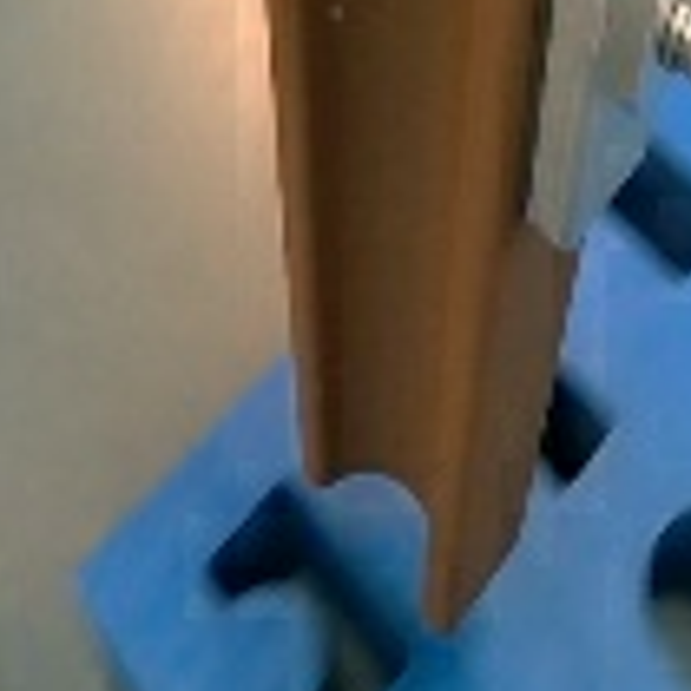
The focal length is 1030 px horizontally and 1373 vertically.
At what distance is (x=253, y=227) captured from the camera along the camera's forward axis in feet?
1.214

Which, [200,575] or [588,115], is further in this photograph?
[200,575]

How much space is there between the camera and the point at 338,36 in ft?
0.491

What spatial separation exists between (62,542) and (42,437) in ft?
0.097

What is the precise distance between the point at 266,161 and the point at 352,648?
0.486 ft

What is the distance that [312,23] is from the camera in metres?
0.147

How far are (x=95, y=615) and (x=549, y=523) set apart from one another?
11.7cm

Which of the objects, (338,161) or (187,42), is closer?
(338,161)

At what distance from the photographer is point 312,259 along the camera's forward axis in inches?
7.12

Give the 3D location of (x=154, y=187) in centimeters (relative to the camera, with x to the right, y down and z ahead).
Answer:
(-7.0, -4.4, 37.8)

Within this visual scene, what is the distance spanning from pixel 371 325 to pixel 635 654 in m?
0.108

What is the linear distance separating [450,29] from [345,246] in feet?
0.156

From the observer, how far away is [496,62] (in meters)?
0.115

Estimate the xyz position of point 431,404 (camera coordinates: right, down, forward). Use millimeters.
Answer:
(17, 8, 204)

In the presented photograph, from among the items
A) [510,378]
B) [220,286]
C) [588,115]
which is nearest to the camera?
[588,115]

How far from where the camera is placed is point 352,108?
0.158 m

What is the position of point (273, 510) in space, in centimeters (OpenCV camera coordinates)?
(-1.9, 3.3, 28.1)

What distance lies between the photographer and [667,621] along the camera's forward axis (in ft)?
1.003

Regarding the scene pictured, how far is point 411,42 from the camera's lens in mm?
146

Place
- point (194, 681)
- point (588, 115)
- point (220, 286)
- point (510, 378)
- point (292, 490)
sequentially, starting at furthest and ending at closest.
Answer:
point (220, 286), point (292, 490), point (194, 681), point (510, 378), point (588, 115)

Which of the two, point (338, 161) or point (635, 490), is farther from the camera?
point (635, 490)

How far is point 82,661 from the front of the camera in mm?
310

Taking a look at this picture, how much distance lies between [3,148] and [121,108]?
4.5 cm
